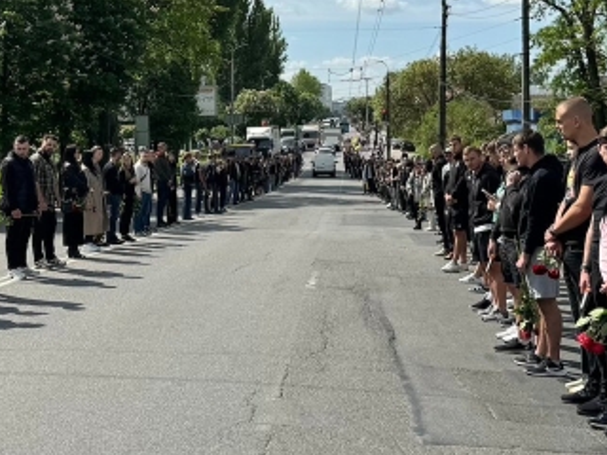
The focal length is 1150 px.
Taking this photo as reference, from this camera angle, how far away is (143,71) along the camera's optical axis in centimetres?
4427

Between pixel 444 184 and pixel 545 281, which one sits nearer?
pixel 545 281

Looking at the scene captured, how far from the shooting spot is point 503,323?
1226 centimetres

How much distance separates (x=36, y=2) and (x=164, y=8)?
14.4m

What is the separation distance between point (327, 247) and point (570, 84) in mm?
12343

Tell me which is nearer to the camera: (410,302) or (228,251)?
(410,302)

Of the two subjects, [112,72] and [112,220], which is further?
[112,72]

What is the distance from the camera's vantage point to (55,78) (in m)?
36.4

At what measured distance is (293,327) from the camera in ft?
36.8

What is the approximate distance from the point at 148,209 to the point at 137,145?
20.0 m

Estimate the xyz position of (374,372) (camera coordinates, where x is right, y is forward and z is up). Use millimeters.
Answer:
(538, 8998, -1111)

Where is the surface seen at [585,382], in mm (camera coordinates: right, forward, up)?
(1982, 8399, -1085)

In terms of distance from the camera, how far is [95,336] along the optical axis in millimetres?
10222

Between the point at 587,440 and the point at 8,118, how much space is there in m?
30.5

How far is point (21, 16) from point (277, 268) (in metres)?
20.5

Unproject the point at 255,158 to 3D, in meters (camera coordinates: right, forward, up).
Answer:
(-2.35, 54.92, 3.34)

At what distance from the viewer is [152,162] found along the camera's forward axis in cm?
2609

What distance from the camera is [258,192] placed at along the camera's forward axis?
57165 millimetres

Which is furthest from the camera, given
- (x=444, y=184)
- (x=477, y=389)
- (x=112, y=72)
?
(x=112, y=72)

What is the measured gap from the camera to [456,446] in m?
6.76

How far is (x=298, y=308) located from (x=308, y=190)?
50.7 m

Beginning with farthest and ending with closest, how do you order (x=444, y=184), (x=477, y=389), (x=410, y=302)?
1. (x=444, y=184)
2. (x=410, y=302)
3. (x=477, y=389)

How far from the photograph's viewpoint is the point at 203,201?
127 feet
